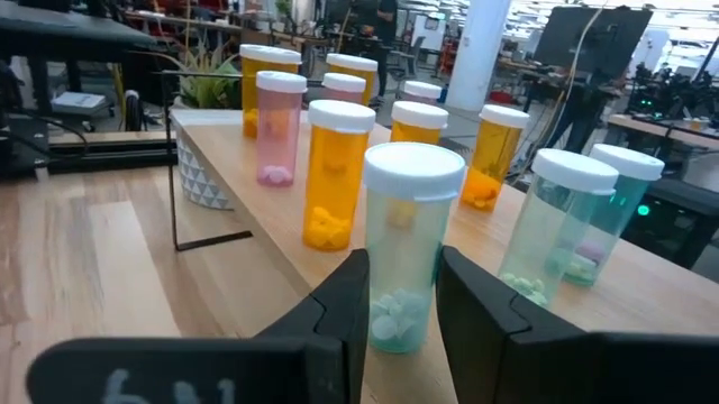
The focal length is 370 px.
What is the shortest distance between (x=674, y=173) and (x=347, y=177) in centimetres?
333.4

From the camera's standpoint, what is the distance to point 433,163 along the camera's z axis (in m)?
0.10

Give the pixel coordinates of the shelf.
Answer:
(270, 258)

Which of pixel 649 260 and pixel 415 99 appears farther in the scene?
pixel 415 99

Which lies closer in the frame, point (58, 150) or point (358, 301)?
point (358, 301)

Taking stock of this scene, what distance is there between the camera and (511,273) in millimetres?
159

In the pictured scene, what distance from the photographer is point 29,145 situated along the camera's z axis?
0.47 meters

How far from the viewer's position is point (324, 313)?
6.8cm

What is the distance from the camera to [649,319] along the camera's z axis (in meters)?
0.15

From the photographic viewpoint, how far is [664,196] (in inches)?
80.61

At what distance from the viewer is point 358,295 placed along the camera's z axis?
0.08 m

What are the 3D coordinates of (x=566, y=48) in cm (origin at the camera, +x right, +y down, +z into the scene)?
(143.3, -110.1, 255.7)

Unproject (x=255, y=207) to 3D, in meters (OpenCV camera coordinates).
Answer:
(-0.057, 0.002, 0.189)

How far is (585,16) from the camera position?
97.19 inches

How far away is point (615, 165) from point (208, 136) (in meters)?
0.26

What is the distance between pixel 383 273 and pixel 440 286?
1.7 centimetres

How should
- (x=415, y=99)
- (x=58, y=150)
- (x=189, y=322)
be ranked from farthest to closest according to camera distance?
(x=58, y=150) > (x=189, y=322) > (x=415, y=99)

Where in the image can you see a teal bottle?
(410, 242)

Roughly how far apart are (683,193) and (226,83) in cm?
256.4
